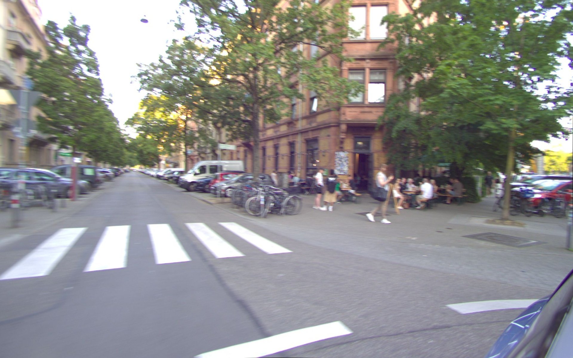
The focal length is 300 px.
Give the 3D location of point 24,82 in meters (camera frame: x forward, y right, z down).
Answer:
(8.49, -7.39, -2.57)

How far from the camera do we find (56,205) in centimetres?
1179

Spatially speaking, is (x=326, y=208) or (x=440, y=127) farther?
(x=440, y=127)

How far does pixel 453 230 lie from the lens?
8091mm

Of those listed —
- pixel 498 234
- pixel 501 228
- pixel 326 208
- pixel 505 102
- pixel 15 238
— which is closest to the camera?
pixel 15 238

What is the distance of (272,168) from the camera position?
26368mm

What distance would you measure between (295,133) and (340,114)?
16.3 feet

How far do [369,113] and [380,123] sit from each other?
933 mm

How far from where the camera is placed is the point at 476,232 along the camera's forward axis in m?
7.72

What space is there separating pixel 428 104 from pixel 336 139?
18.5 ft

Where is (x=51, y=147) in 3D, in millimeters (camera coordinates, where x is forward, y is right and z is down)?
(37046, -28903, -3333)

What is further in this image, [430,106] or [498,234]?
[430,106]

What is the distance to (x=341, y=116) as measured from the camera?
17499 mm

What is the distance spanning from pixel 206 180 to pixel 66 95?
1096cm

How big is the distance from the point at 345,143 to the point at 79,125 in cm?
2184

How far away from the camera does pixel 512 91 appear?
29.1 feet

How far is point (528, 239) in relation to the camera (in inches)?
278

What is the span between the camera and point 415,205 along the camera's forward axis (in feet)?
44.2

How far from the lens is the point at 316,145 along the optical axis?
23.6 m

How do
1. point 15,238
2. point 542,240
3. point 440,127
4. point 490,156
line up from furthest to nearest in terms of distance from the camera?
point 440,127 → point 490,156 → point 542,240 → point 15,238

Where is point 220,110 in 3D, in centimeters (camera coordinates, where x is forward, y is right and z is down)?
(1611, -335, -340)

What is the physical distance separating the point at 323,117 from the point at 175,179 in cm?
1771

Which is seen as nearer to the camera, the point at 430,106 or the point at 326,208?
the point at 326,208
